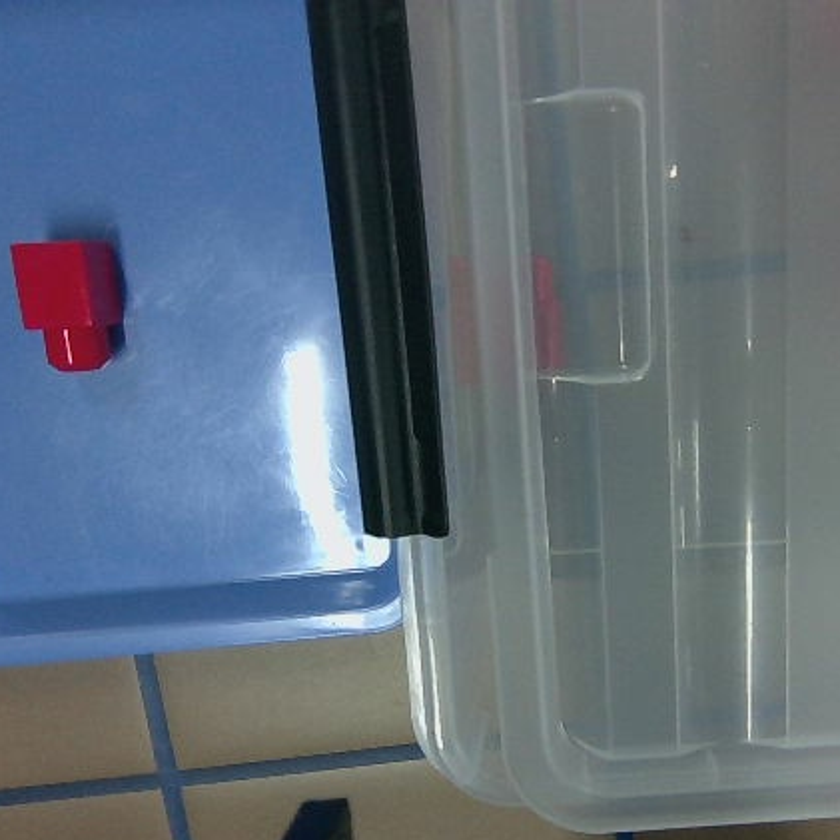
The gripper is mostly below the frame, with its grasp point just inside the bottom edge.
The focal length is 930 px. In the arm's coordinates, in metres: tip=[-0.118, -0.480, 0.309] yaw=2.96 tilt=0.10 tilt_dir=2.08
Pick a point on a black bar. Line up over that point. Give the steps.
Black bar: pixel (360, 40)
Where the gripper would land: (547, 481)
Error right in the picture ~ -0.055 m
Error up in the picture ~ 0.158 m
Picture right, in the arm's axes = (cos(yaw), sin(yaw)) = (cos(2.96), sin(2.96)) = (-0.984, 0.181)
Picture up, in the arm's axes = (-sin(yaw), cos(yaw)) = (-0.181, -0.984)
Move = error right * picture right + error up * picture up = -0.055 * (-0.984, 0.181) + 0.158 * (-0.181, -0.984) = (0.026, -0.165) m
New position = tip + move = (-0.118, -0.480) + (0.026, -0.165) = (-0.092, -0.645) m
Length of the move = sqrt(0.026**2 + (-0.165)**2) = 0.167 m
Lined up before moving (within 0.02 m)? 0.167 >= 0.02, so no
